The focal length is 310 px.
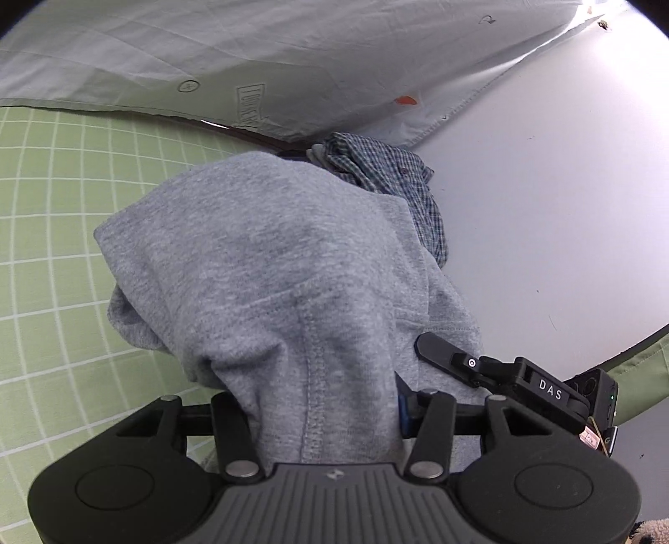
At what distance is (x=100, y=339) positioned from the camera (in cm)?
19.0

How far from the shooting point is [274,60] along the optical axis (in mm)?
314

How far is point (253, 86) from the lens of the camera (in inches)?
13.71

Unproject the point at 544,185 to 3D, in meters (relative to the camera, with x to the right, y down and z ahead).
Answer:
(0.405, -0.230, 0.469)

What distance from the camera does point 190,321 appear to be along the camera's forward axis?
8.7 cm

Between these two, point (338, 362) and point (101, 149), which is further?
point (101, 149)

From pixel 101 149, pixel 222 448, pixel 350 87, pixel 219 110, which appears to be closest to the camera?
pixel 222 448

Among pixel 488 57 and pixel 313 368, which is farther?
pixel 488 57

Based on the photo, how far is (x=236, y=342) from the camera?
88mm

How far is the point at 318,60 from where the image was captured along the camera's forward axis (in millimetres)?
339

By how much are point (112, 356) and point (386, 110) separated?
0.591m

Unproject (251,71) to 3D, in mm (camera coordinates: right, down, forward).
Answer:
(-108, -309, 318)

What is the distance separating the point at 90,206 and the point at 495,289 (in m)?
0.640

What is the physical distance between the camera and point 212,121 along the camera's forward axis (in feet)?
1.275

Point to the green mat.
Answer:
[46, 260]

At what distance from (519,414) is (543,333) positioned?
544mm

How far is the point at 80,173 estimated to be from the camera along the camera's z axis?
221 millimetres

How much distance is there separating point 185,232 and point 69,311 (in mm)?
172
